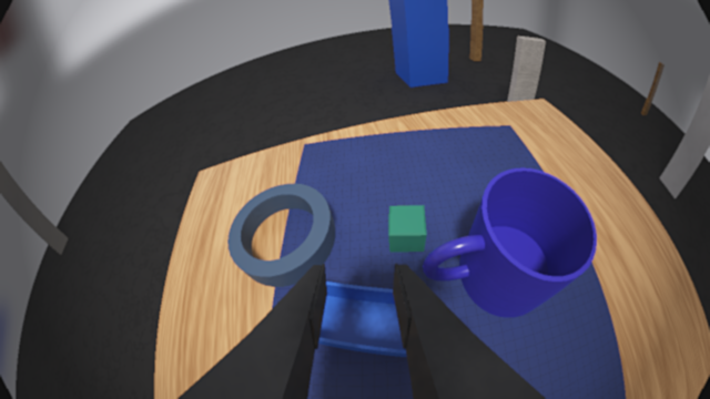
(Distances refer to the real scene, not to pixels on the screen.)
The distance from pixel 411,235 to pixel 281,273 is 11 cm.
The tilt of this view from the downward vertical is 42°.
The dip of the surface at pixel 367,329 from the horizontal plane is 0°.
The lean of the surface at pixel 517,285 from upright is 0°.
